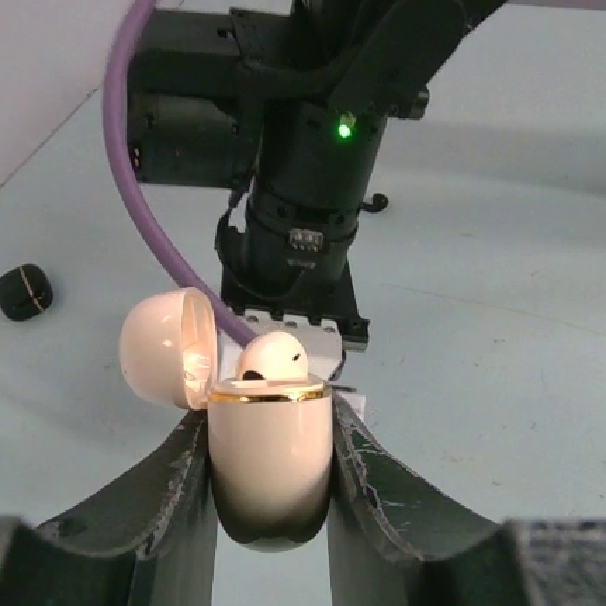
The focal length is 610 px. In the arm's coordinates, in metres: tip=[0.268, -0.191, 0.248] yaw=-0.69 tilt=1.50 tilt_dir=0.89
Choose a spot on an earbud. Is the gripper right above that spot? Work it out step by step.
Earbud: at (273, 359)
Going straight down, the gripper lands at: (277, 415)
Gap right in the picture ≈ 0.004 m
Gap up in the picture ≈ -0.002 m
Picture right, in the arm's axes = (cos(yaw), sin(yaw)) = (cos(-0.69), sin(-0.69)) = (0.771, -0.637)
Picture up, in the arm's axes = (-sin(yaw), cos(yaw)) = (0.637, 0.771)
Move = gap right × picture right + gap up × picture up = 0.004 × (0.771, -0.637) + (-0.002) × (0.637, 0.771) = (0.002, -0.004) m
Goal = tip + move = (0.268, -0.191) + (0.002, -0.004) = (0.270, -0.195) m
Distance to move = √(0.002² + (-0.004)²) = 0.004 m
Lined up (within 0.02 m)? 0.004 < 0.02, so yes
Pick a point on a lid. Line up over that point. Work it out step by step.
Lid: at (169, 331)
Going straight down, the gripper lands at: (277, 415)
Gap right in the picture ≈ -0.008 m
Gap up in the picture ≈ -0.011 m, ignoring height (the point only appears above the landing spot because of the viewpoint)
Picture right, in the arm's axes = (cos(yaw), sin(yaw)) = (cos(-0.69), sin(-0.69)) = (0.771, -0.637)
Picture up, in the arm's axes = (-sin(yaw), cos(yaw)) = (0.637, 0.771)
Move = gap right × picture right + gap up × picture up = -0.008 × (0.771, -0.637) + (-0.011) × (0.637, 0.771) = (-0.013, -0.003) m
Goal = tip + move = (0.268, -0.191) + (-0.013, -0.003) = (0.255, -0.194) m
Distance to move = √((-0.013)² + (-0.003)²) = 0.013 m
Lined up to begin with (within 0.02 m)? 0.013 < 0.02, so yes
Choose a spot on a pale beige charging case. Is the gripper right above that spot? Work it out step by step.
Pale beige charging case: at (269, 415)
Going straight down, the gripper lands at: (277, 415)
Gap right in the picture ≈ 0.007 m
Gap up in the picture ≈ -0.024 m
Picture right, in the arm's axes = (cos(yaw), sin(yaw)) = (cos(-0.69), sin(-0.69)) = (0.771, -0.637)
Picture up, in the arm's axes = (-sin(yaw), cos(yaw)) = (0.637, 0.771)
Move = gap right × picture right + gap up × picture up = 0.007 × (0.771, -0.637) + (-0.024) × (0.637, 0.771) = (-0.010, -0.023) m
Goal = tip + move = (0.268, -0.191) + (-0.010, -0.023) = (0.258, -0.214) m
Distance to move = √((-0.010)² + (-0.023)²) = 0.025 m
Lined up (within 0.02 m)? 0.025 ≥ 0.02, so no
